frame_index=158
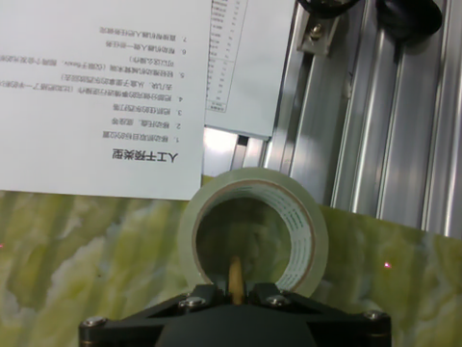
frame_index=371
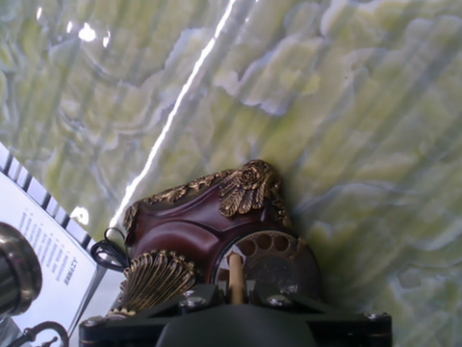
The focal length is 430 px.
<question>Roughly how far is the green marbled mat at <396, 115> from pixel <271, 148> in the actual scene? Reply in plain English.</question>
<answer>The real-world distance between the green marbled mat at <396, 115> and pixel <271, 148> is approximately 113 millimetres.</answer>
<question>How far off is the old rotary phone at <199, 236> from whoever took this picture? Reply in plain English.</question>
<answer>From the viewpoint of this photo, the old rotary phone at <199, 236> is 368 millimetres away.</answer>
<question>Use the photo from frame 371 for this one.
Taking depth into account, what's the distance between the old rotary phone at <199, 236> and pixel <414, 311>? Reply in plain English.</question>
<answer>Measured in 3D, the distance from the old rotary phone at <199, 236> to pixel <414, 311> is 193 millimetres.</answer>
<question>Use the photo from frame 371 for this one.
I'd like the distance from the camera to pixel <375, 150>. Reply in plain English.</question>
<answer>From where the picture was taken, pixel <375, 150> is about 352 millimetres away.</answer>
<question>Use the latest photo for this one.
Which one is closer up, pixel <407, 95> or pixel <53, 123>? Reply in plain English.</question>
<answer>Between pixel <407, 95> and pixel <53, 123>, the one closer to the camera is pixel <407, 95>.</answer>
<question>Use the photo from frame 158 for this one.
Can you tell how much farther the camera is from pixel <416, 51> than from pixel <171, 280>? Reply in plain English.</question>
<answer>Seen from the camera, pixel <416, 51> lies further off than pixel <171, 280> by about 61 millimetres.</answer>
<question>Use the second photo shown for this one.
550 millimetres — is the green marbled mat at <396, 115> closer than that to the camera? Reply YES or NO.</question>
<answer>YES</answer>
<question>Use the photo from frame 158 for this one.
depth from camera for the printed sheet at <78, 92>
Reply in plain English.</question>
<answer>The z-distance from the camera to the printed sheet at <78, 92> is 351 millimetres.</answer>
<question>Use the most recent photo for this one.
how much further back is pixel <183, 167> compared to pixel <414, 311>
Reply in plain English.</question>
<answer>Along the optical axis, pixel <183, 167> is offset behind pixel <414, 311> by 88 millimetres.</answer>
